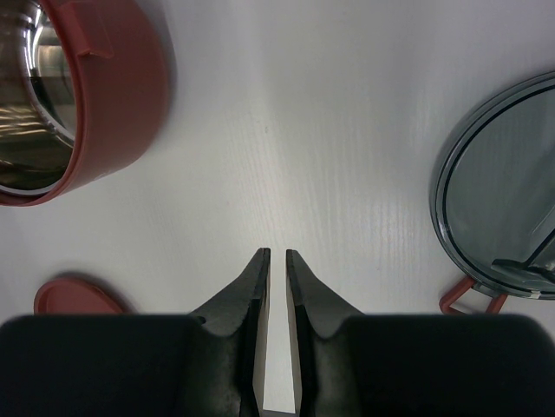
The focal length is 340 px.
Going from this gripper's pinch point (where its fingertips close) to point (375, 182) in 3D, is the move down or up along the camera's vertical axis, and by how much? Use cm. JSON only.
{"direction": "up", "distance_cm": 4.0}

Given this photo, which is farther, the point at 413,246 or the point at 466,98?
the point at 413,246

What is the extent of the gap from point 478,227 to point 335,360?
20.9 centimetres

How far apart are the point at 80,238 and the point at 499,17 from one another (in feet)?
1.220

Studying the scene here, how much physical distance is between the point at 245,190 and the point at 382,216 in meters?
0.104

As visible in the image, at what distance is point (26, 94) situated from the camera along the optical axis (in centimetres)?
26.9

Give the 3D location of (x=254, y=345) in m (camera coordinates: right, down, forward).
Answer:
(-0.006, 0.031, 0.079)

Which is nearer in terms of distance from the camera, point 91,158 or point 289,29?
point 91,158

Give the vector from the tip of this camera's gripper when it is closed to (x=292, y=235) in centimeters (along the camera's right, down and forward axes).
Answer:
(1.1, -0.1, 11.9)

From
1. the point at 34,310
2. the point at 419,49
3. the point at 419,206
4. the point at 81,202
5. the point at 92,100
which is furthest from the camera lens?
the point at 34,310

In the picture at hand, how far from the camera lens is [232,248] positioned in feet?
0.942

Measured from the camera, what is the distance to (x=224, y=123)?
0.248 metres

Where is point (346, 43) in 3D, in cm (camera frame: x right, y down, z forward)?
(4.0, -10.4, 20.9)

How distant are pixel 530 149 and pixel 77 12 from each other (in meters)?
0.251

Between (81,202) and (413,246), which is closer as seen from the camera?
(413,246)

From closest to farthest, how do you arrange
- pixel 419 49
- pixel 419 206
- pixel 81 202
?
pixel 419 49 → pixel 419 206 → pixel 81 202

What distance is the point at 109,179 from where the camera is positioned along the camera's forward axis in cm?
29.3

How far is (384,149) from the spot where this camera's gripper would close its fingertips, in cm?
12.1

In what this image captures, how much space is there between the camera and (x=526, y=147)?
19.8cm

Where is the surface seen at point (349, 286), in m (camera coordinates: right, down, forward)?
(0.055, 0.059, 0.271)

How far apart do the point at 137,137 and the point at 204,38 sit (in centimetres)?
8.1

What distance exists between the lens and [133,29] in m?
0.199

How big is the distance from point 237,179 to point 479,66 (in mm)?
174

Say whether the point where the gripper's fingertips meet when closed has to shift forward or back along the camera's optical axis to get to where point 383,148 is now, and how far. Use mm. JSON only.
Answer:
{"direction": "forward", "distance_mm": 77}

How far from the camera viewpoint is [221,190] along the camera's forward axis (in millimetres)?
269

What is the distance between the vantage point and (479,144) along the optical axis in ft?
0.661

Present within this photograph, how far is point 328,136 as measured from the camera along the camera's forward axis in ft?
0.763
